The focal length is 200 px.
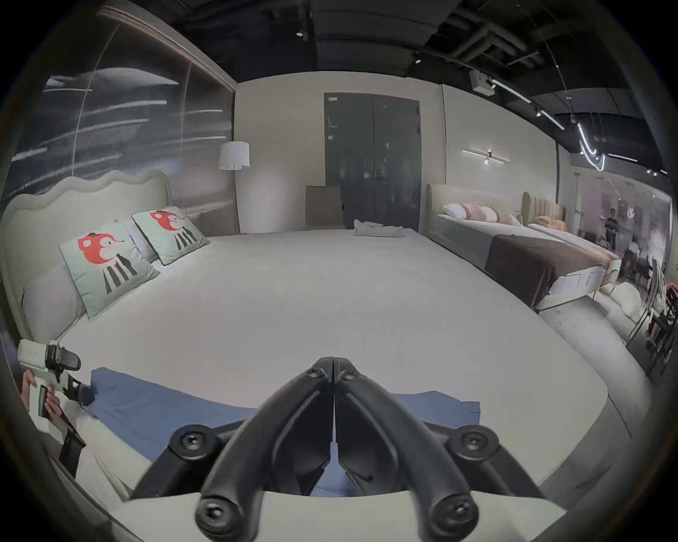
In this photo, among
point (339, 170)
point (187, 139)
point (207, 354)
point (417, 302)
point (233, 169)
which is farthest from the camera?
point (339, 170)

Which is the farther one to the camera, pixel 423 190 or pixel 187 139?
pixel 423 190

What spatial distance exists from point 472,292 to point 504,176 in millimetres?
3799

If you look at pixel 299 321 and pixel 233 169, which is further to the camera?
pixel 233 169

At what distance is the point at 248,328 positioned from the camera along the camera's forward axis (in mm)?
401

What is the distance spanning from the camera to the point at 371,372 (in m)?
0.299

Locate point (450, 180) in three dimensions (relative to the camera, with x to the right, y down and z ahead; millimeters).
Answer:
(1778, -1459, 2682)

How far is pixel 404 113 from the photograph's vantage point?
2.288m

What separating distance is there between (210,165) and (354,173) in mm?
1954

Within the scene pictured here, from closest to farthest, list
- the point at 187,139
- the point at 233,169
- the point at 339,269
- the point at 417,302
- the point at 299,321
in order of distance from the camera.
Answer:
the point at 299,321 < the point at 417,302 < the point at 339,269 < the point at 187,139 < the point at 233,169

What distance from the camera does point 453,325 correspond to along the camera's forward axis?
1.311 ft

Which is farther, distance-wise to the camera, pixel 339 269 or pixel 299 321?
pixel 339 269

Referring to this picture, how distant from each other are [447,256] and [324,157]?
2.410 metres

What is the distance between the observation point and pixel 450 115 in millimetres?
2243

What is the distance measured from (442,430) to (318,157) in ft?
9.895

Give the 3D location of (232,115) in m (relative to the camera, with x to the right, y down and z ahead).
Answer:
(-1.619, -2.395, 2.161)

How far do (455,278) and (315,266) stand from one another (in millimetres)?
501

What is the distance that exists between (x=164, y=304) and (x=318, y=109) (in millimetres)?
3012

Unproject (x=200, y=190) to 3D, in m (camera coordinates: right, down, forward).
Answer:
(-1.546, -0.916, 1.774)

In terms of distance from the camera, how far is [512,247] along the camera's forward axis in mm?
1232

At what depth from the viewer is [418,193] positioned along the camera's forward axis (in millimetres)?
2795

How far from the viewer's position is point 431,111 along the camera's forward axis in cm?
224.6

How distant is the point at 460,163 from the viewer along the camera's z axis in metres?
2.555
